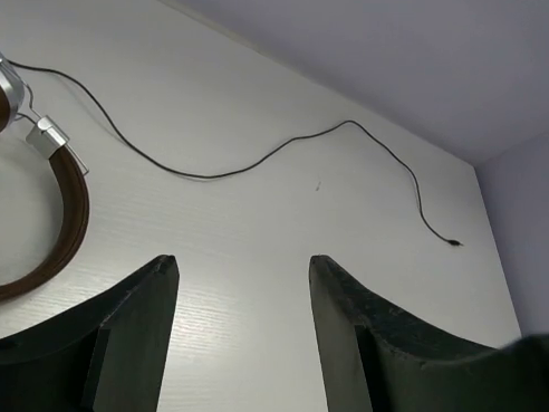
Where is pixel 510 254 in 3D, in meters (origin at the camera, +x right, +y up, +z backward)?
(0.438, -0.089, -0.821)

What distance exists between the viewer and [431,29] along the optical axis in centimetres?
62.0

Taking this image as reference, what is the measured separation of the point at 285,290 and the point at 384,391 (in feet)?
1.34

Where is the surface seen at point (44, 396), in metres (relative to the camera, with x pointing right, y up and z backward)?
(-0.032, -0.027, -0.059)

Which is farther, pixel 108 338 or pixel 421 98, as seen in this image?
pixel 421 98

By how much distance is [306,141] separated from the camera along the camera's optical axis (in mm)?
596

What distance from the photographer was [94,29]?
45.1 cm

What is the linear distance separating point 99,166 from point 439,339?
37.3 centimetres

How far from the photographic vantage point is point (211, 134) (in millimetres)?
493

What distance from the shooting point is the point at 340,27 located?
608mm

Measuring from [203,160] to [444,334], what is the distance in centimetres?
41.1

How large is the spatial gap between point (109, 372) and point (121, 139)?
36.7 cm

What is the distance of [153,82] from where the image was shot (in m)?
0.47

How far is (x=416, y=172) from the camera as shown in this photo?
74.8 centimetres

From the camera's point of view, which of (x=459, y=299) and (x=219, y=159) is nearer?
(x=219, y=159)

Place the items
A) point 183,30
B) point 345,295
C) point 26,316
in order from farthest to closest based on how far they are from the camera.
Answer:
point 183,30
point 26,316
point 345,295

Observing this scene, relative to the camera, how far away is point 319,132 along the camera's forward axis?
0.62m

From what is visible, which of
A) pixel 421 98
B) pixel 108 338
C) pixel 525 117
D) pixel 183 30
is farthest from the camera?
pixel 525 117

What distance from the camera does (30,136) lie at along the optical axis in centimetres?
33.6

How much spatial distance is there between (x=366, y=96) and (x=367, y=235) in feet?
0.85

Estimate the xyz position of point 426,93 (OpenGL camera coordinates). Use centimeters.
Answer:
(25.1, 18.6, -73.3)

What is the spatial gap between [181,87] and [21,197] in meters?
0.22
